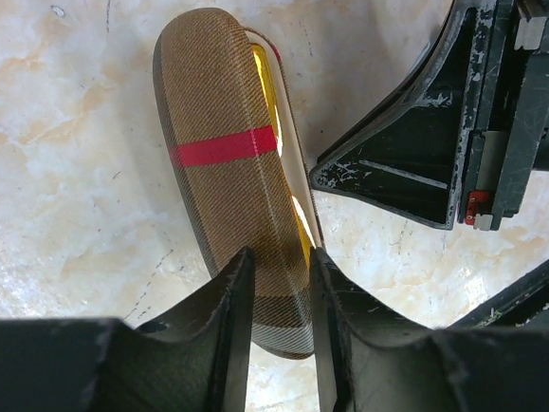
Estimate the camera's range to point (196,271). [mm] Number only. 219
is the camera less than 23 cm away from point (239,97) Yes.
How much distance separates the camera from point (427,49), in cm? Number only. 24.2
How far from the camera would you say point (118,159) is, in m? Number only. 0.195
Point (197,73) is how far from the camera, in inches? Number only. 5.2
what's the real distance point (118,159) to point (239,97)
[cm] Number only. 9.5
